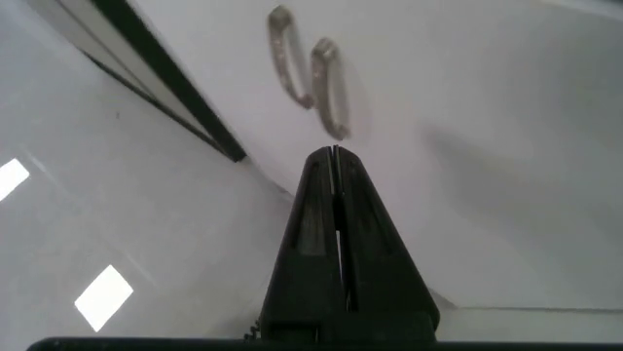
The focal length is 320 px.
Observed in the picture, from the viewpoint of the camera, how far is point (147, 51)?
612 mm

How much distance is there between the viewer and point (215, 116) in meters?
0.836
